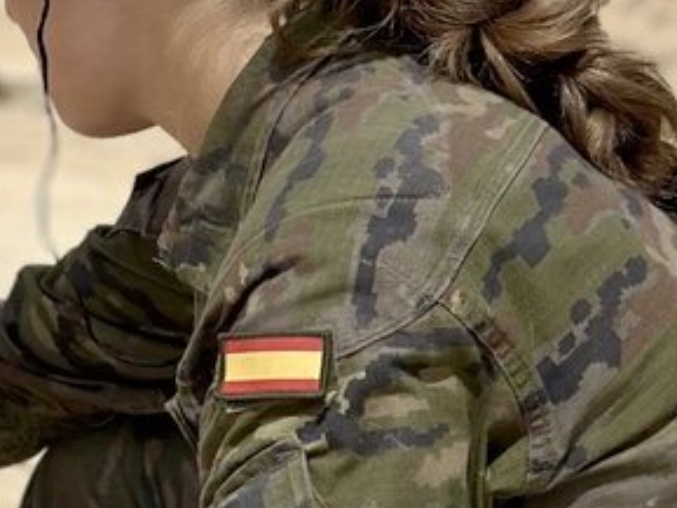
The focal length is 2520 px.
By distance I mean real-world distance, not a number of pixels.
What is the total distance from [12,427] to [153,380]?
0.22 metres

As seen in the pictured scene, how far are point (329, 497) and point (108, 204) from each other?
10.3 m

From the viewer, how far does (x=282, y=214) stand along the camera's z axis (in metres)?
1.63

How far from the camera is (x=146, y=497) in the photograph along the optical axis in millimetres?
2323

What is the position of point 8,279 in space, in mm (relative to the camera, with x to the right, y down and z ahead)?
(-1217, 95, 9261)

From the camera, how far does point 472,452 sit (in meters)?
1.59

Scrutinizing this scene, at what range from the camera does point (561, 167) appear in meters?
1.67

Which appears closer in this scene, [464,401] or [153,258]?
[464,401]

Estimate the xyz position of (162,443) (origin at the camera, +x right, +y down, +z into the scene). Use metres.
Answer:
(-0.16, 0.18, 2.36)

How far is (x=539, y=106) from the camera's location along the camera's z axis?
5.83 ft

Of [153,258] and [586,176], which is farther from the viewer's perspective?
[153,258]

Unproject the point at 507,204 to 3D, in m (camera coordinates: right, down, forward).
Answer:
(0.11, -0.03, 1.63)

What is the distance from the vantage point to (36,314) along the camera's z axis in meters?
2.41

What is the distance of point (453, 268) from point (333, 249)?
8cm

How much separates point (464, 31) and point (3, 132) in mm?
13359

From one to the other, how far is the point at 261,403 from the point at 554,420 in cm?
20

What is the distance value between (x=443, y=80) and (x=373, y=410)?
0.94 feet

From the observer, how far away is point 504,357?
1601 millimetres

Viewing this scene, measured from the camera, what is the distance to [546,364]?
1.62 m

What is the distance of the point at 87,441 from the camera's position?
96.2 inches
